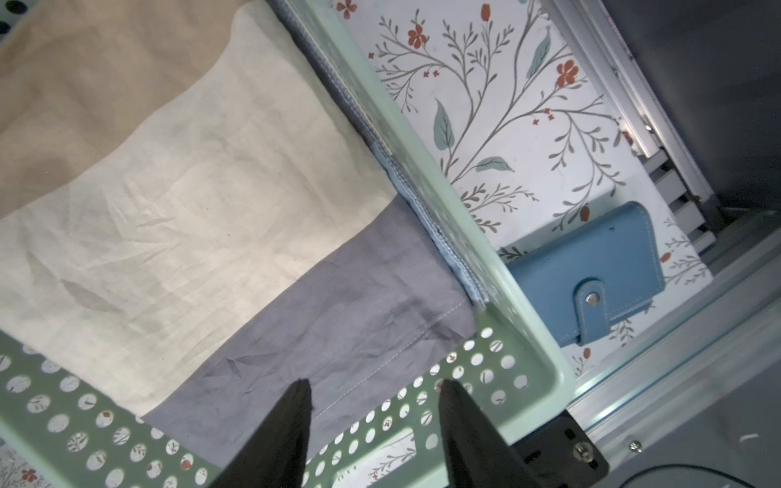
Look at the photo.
- Does the blue wallet near (592, 278) lie on the left-hand or right-hand side of the gripper?
= right
- What's the forward offset of the blue wallet near (592, 278) from the fingertips along the tool axis (centimetres)?
= 10
